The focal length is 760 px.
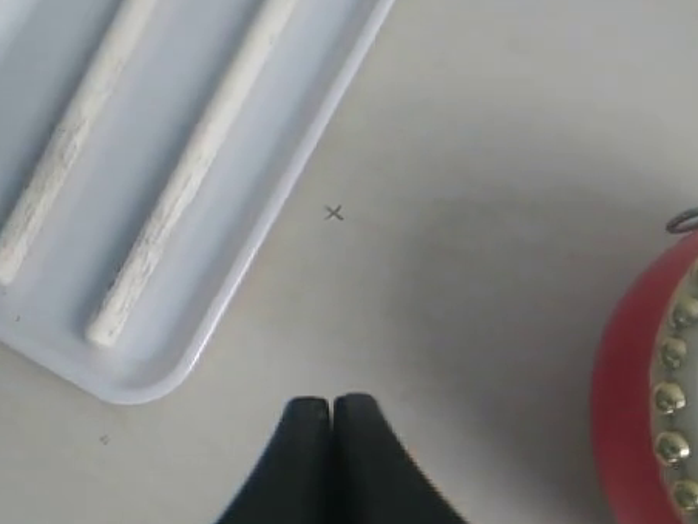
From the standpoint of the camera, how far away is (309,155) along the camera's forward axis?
13.36 inches

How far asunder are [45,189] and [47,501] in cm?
14.1

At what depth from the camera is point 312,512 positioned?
8.4 cm

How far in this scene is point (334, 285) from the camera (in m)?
0.328

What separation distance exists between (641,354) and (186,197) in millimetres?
205

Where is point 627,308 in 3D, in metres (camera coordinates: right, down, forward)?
(0.086, 0.014, 0.242)

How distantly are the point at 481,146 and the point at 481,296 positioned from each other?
67 millimetres

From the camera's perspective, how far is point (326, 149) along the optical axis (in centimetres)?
34.5

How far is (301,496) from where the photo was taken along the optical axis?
0.286 ft

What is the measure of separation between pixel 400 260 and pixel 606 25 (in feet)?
0.459

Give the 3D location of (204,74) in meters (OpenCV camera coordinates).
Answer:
(-0.069, -0.090, 0.361)

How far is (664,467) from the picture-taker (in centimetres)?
20.1

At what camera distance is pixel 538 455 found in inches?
11.77

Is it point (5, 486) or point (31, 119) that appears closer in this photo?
point (5, 486)

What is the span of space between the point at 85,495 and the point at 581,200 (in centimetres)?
24.1

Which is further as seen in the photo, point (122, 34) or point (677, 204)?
point (122, 34)

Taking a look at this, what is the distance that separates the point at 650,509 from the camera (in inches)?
8.37

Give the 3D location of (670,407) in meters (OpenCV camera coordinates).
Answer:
(0.082, 0.037, 0.200)

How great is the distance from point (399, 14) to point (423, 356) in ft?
0.529

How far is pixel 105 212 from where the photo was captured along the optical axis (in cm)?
35.0

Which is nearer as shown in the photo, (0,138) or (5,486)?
(5,486)
